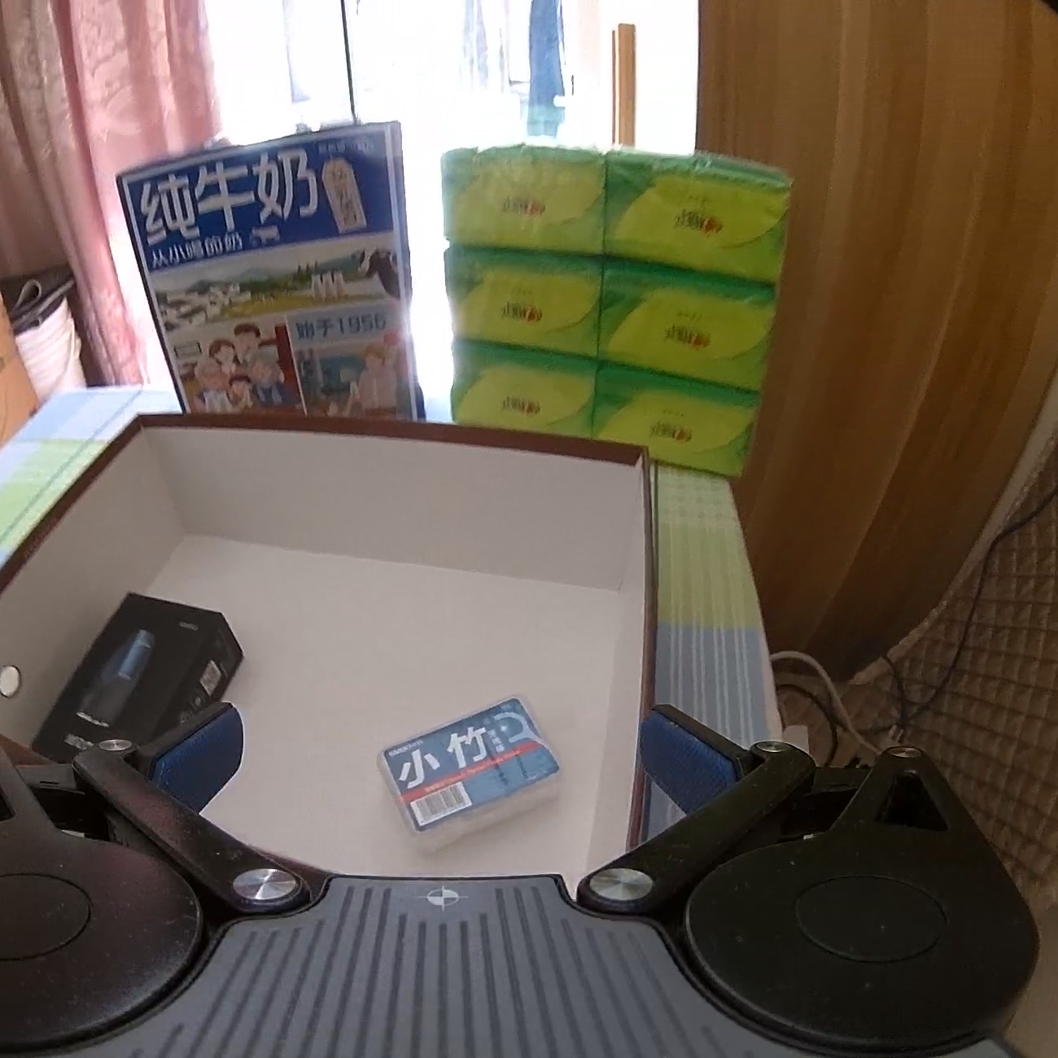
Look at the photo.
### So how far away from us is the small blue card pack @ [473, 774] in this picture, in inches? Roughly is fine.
11 in

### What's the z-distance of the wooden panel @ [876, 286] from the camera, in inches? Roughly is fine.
17 in

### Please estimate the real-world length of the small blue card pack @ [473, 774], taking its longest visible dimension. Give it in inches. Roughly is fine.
3 in

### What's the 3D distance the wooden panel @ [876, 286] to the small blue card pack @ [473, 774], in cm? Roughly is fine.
56 cm

